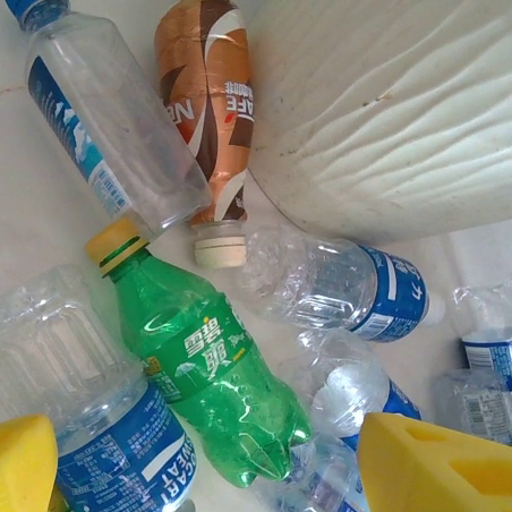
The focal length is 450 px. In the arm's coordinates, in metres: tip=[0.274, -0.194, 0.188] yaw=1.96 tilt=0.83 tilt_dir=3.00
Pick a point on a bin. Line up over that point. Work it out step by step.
Bin: pixel (402, 102)
Spot straight below the gripper: (78, 409)
Gap right in the picture ~ 0.129 m
Gap up in the picture ~ 0.141 m
Picture right, in the arm's axes = (cos(yaw), sin(yaw)) = (cos(1.96), sin(1.96)) = (-0.379, 0.925)
Picture up, in the arm's axes = (-sin(yaw), cos(yaw)) = (-0.925, -0.379)
Move = gap right * picture right + gap up * picture up = 0.129 * (-0.379, 0.925) + 0.141 * (-0.925, -0.379) = (-0.179, 0.066) m
Goal = tip + move = (0.274, -0.194) + (-0.179, 0.066) = (0.095, -0.128) m
Length of the move = sqrt((-0.179)**2 + 0.066**2) = 0.191 m
Already lined up (within 0.02 m)? 0.191 >= 0.02, so no
